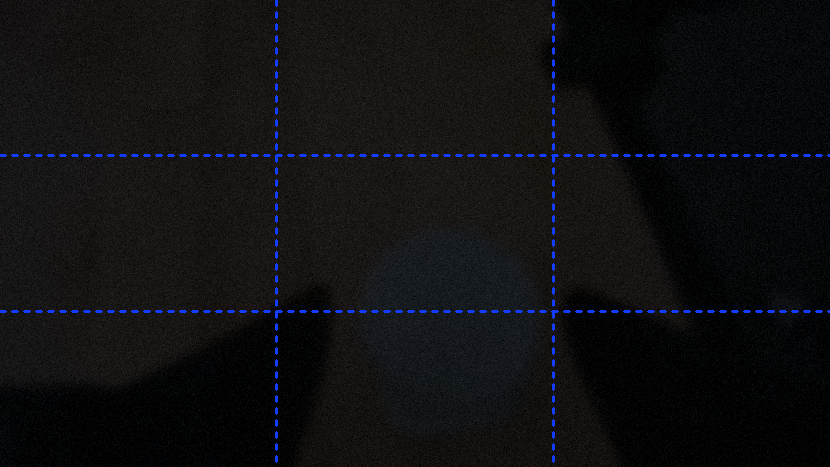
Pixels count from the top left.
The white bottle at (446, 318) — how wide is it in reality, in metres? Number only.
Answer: 0.037
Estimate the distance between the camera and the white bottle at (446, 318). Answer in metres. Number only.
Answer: 0.087
